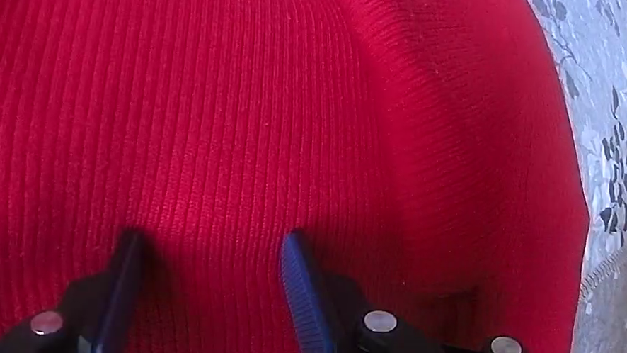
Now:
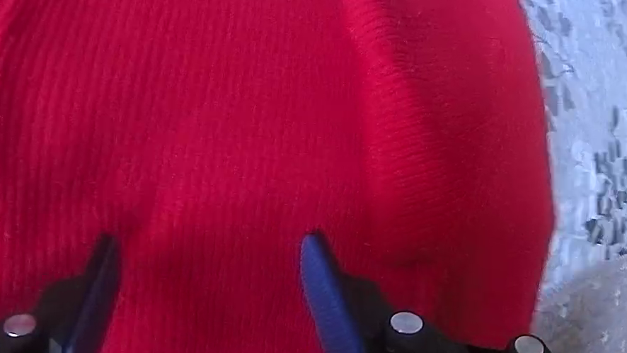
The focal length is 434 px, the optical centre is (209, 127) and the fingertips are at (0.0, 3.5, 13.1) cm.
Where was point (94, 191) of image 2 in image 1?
[61, 258]
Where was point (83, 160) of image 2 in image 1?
[45, 219]
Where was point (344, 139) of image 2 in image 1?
[363, 156]
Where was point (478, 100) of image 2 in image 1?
[498, 97]
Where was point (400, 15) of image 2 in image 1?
[410, 8]
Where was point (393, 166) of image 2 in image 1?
[420, 179]
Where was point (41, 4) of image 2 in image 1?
out of view
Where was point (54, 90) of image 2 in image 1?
[3, 132]
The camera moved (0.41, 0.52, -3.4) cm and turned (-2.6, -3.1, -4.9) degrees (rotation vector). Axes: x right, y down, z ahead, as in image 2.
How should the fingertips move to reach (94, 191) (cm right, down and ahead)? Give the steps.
Same point in image 1: (61, 258)
Lens distortion: too large to triangulate
Estimated depth ≈ 13.0 cm
Right of the camera ≈ -3.6 cm
Down from the camera ≈ 2.0 cm
From the fingertips = (right, down, depth) − fingertips = (-3.6, 2.0, 13.0) − (0.0, 3.5, 13.1) = (-3.6, -1.5, -0.1) cm
If I closed now, would that point be between the fingertips? maybe
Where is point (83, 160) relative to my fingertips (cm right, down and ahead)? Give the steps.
Same point in image 1: (45, 219)
Lens distortion: too large to triangulate
Estimated depth ≈ 13.1 cm
Right of the camera = (x − centre x) × depth / focal length = (83 − 209) × 13.1 / 434 = -3.8 cm
Down from the camera = (y − centre y) × depth / focal length = (160 − 127) × 13.1 / 434 = 1.0 cm
From the fingertips = (right, down, depth) − fingertips = (-3.8, 1.0, 13.1) − (0.0, 3.5, 13.1) = (-3.8, -2.5, 0.0) cm
If I closed now, would that point be between the fingertips? no
